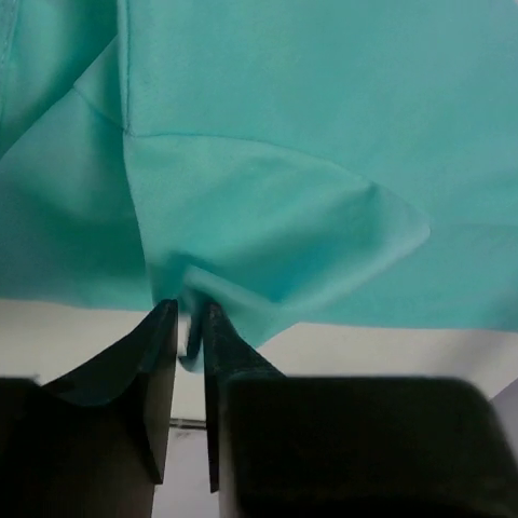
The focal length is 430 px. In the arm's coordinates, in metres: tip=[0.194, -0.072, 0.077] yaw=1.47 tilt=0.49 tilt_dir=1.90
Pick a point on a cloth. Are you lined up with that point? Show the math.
Cloth: at (316, 161)
Spot straight below the gripper: (147, 242)
Offset right in the image ~ 0.090 m
Offset up in the image ~ 0.017 m
Image right, in the arm's axes = (cos(yaw), sin(yaw)) = (cos(1.47), sin(1.47)) = (0.101, 0.995)
Image up, in the arm's axes = (-sin(yaw), cos(yaw)) = (-0.995, 0.101)
Move = offset right * image right + offset up * image up = 0.090 * (0.101, 0.995) + 0.017 * (-0.995, 0.101) = (-0.008, 0.091) m
Target = tip + move = (0.194, -0.072) + (-0.008, 0.091) = (0.186, 0.019) m
Distance to move = sqrt((-0.008)**2 + 0.091**2) = 0.091 m
Lined up (within 0.02 m)? 0.091 >= 0.02, so no
